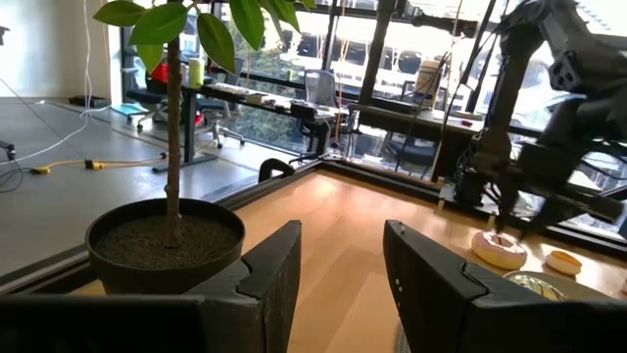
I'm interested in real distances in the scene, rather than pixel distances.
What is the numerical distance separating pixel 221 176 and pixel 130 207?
3.25 m

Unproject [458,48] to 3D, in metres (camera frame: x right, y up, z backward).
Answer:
(0.649, 0.600, -1.435)

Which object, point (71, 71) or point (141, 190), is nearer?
point (141, 190)

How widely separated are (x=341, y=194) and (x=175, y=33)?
1.832 ft

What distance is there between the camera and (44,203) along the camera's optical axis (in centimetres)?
247.0

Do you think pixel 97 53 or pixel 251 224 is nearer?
pixel 251 224

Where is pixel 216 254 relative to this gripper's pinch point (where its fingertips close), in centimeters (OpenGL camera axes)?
(-9.9, -4.7, -17.1)

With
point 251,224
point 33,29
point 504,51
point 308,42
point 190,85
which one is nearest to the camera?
point 251,224

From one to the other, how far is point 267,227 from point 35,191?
10.120ft

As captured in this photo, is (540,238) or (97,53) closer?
(540,238)

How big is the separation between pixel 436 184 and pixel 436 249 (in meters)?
0.84

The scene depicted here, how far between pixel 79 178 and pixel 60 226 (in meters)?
0.92

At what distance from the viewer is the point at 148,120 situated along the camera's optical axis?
5.26 metres

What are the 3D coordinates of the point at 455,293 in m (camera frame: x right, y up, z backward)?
(0.028, -0.022, -0.063)

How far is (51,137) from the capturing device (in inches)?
151.30

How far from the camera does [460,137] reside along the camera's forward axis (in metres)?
1.14

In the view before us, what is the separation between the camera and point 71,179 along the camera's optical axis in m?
2.92

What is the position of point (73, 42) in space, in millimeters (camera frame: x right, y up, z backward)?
(-3841, 2180, -4967)

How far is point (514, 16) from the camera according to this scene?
61.6 centimetres

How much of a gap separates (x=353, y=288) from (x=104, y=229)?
0.27 meters

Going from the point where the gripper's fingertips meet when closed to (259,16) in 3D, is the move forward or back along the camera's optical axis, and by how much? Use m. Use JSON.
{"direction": "forward", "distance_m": 0.060}

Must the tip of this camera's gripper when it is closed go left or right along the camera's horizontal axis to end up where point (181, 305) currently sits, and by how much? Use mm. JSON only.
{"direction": "left", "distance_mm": 25}

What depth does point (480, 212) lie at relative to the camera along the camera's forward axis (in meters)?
0.72

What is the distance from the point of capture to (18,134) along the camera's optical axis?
148.19 inches

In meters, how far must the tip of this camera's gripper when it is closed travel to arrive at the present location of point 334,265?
0.34

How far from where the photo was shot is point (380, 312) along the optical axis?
35.6cm

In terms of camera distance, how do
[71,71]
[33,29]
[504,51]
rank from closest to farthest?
1. [504,51]
2. [33,29]
3. [71,71]
